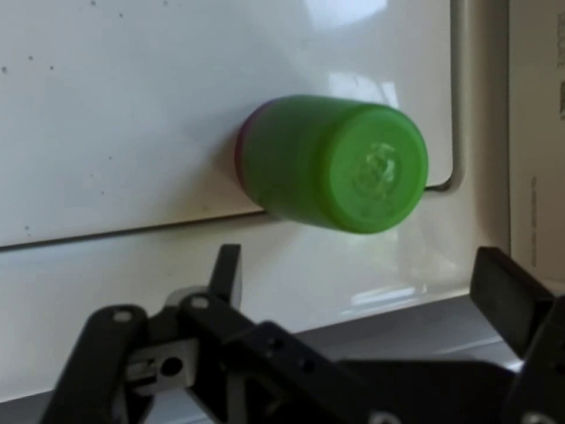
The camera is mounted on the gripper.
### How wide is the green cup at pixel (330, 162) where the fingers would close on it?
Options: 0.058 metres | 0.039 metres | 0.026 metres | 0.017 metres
0.058 metres

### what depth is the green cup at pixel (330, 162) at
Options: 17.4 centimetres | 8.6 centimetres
17.4 centimetres

